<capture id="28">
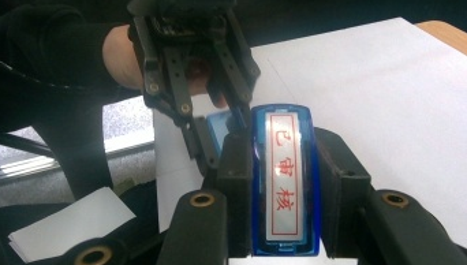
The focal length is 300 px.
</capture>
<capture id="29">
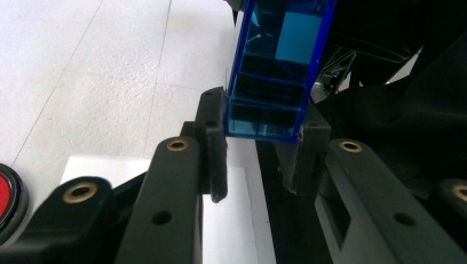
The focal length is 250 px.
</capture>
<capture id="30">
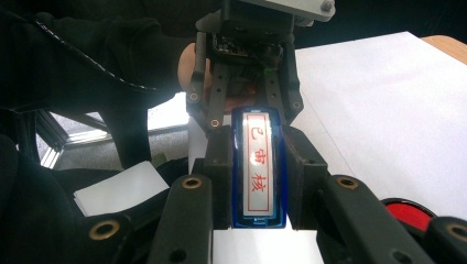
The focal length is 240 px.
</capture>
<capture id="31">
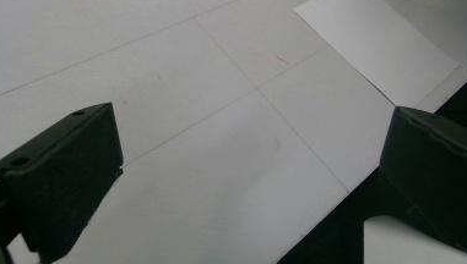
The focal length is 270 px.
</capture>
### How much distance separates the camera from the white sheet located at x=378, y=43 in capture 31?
roughly 268 mm

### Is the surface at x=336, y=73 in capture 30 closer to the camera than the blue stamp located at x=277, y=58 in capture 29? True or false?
false

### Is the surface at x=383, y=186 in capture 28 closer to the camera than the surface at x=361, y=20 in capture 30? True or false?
true

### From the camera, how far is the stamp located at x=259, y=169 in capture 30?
roughly 83 mm

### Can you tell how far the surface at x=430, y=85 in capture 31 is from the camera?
roughly 254 mm

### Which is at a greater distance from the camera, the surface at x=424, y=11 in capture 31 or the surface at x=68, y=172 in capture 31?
the surface at x=424, y=11 in capture 31

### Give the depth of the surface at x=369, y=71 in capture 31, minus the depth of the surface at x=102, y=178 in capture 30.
-104 mm

